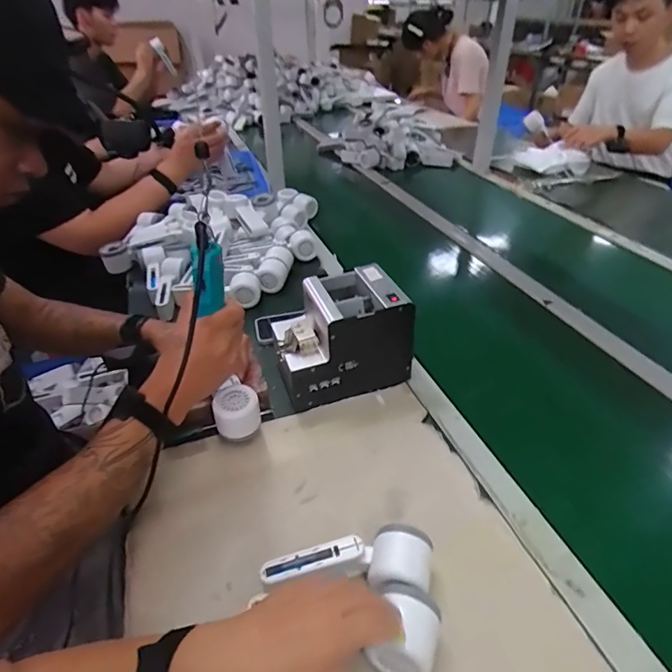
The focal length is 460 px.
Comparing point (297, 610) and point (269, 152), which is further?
point (269, 152)

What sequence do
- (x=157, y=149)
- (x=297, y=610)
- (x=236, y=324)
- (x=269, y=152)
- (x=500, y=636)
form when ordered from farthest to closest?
1. (x=269, y=152)
2. (x=157, y=149)
3. (x=236, y=324)
4. (x=500, y=636)
5. (x=297, y=610)

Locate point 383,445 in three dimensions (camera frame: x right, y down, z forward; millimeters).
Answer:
(62, 142, 605)

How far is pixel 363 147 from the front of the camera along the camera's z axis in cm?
151.0

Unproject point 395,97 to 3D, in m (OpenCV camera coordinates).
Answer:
(0.304, -1.229, 2.395)

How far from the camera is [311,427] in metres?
0.636

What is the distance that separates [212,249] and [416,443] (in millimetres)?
348

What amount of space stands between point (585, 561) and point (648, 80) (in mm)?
1560

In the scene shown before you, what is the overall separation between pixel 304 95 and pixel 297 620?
2022 millimetres

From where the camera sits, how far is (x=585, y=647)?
41.7cm

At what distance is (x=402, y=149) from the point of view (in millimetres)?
1485

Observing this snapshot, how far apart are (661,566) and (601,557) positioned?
0.055 m

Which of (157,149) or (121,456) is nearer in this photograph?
(121,456)

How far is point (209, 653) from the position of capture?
31.4 centimetres

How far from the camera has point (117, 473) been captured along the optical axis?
46.2cm

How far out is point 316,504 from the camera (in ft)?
1.772

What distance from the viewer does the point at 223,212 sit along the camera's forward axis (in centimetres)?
100.6

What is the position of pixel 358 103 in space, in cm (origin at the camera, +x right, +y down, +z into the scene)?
(10.8, -111.0, 222.1)

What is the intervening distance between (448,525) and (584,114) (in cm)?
162.1

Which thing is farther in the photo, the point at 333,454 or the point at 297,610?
the point at 333,454

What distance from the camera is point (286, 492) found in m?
0.550

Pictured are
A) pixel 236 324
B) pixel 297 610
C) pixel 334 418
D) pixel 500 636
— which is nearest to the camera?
pixel 297 610

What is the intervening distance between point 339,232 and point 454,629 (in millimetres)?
1156
